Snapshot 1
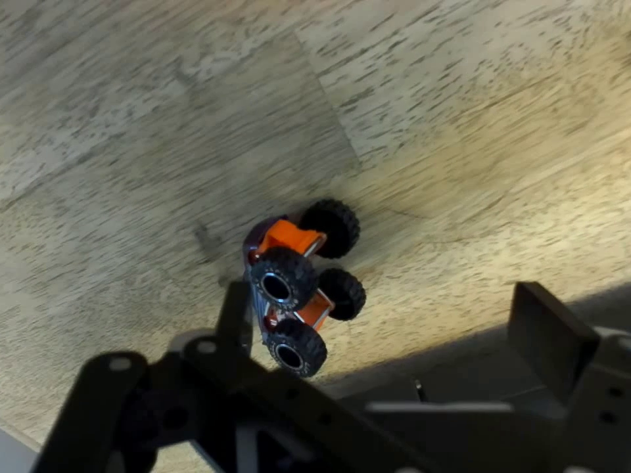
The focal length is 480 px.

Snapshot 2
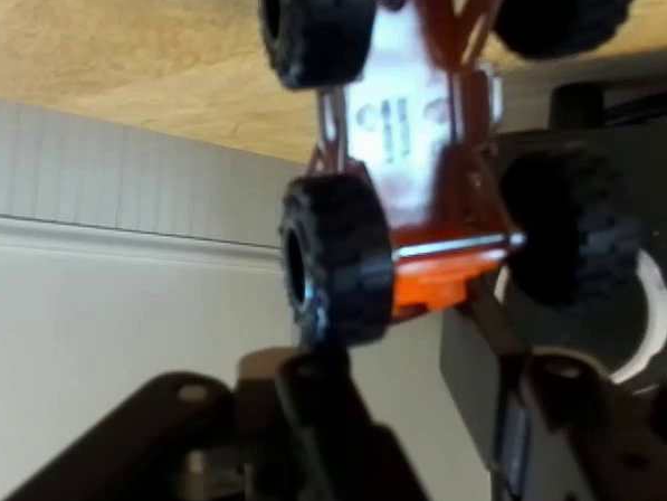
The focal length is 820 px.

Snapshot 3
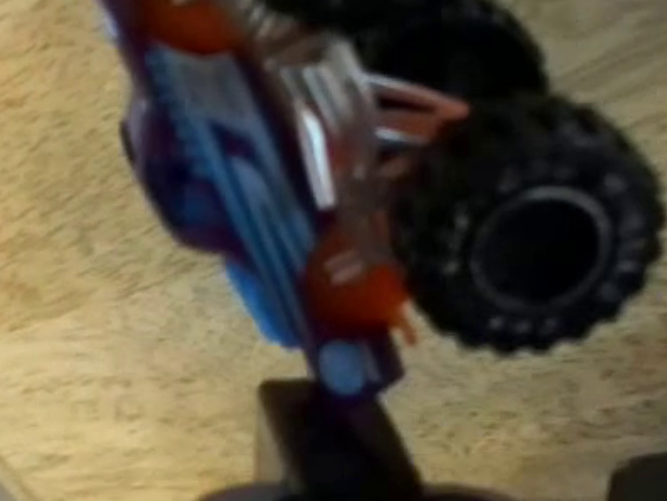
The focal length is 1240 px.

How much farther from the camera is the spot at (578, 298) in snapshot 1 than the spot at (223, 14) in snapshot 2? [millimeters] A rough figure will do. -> 61 mm.
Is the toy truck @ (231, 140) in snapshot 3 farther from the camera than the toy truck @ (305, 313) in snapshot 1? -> Nope.
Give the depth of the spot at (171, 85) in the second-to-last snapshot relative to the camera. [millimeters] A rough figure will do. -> 287 mm.
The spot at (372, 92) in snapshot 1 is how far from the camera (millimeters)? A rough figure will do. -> 200 mm.
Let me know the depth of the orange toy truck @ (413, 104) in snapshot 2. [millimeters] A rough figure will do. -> 128 mm.
